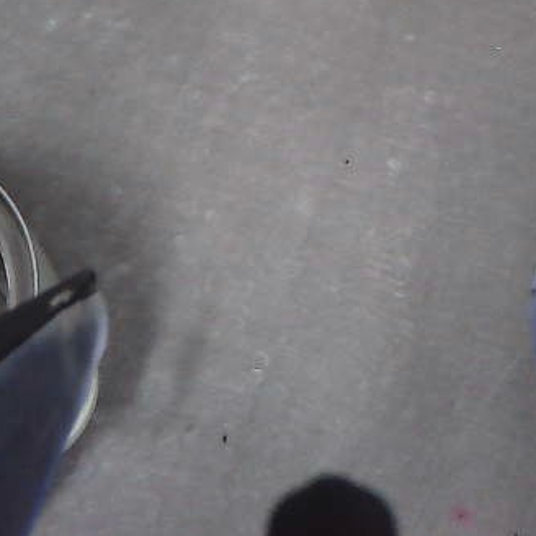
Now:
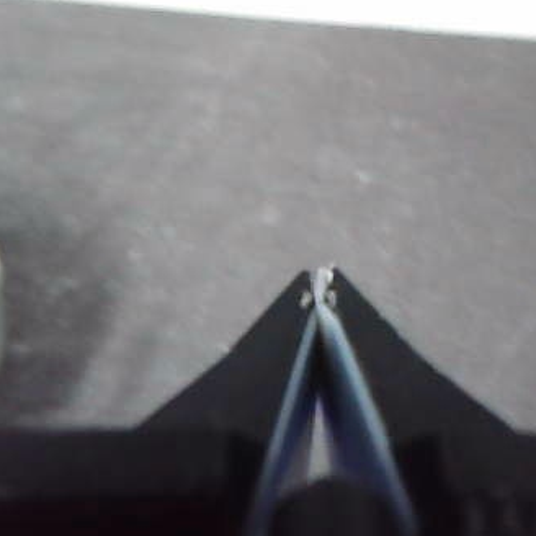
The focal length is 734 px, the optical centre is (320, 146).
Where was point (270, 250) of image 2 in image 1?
[304, 247]
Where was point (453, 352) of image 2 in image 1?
[456, 375]
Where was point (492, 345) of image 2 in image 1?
[490, 372]
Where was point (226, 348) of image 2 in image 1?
[265, 356]
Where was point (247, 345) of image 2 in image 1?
on the gripper
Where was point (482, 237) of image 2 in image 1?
[495, 252]
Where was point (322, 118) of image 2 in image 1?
[358, 83]
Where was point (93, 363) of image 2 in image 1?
[153, 359]
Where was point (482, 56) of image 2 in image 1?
[522, 11]
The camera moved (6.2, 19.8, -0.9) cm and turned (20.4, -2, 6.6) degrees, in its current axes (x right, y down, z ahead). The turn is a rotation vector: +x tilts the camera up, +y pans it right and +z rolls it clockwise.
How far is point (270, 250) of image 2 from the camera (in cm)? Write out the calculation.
Match in image 1: (304, 247)
Lens distortion: small
Corrected for the turn = (304, 247) rotated by (-20.4, 2, -6.6) degrees = (359, 539)
Shift in y = 539 - 250 = 289 px
Pixels from centre = 539 - 146 = 393 px
Depth = (focal length · move down - pixels from centre · move ahead) / shift = (734 · 19.8 - 393 · (-0.9)) / 289 = (14533.2 - (-353.7)) / 289 = 14886.9 / 289 = 51.5 cm
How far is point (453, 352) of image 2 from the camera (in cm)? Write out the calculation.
Match in image 1: (456, 375)
Lens distortion: small
Corrected for the turn = (456, 375) rotated by (-20.4, 2, -6.6) degrees = (562, 692)
Shift in y = 692 - 352 = 340 px
Pixels from centre = 692 - 146 = 546 px
Depth = (focal length · move down - pixels from centre · move ahead) / shift = (734 · 19.8 - 546 · (-0.9)) / 340 = (14533.2 - (-491.4)) / 340 = 15024.6 / 340 = 44.2 cm
